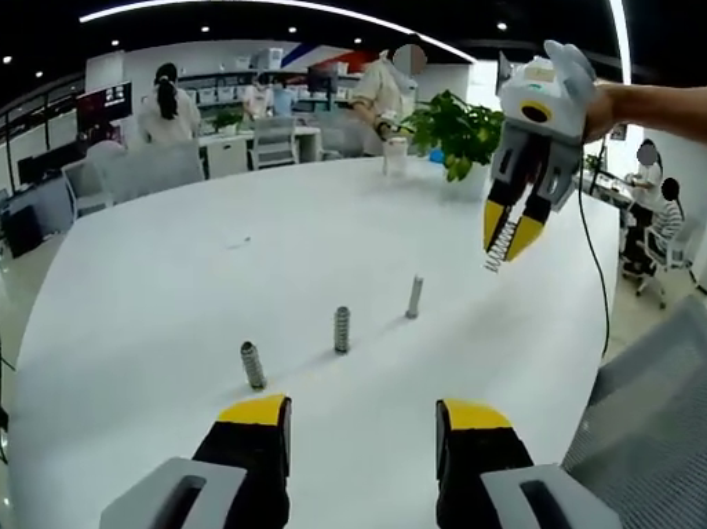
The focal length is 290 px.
| estimated depth of the point at column 507, row 386 | 261 mm. |
| the point at column 360, row 478 to the point at column 257, row 451 dist | 167 mm. |
| the point at column 360, row 478 distance to camera | 184 mm. |
| the point at column 225, row 316 camera depth | 346 mm. |
| sensor-to-point at column 257, row 451 distance | 68 mm. |
| measured distance the point at column 172, row 226 to the point at column 225, row 316 | 394 mm. |
| the point at column 204, row 424 camera distance | 212 mm. |
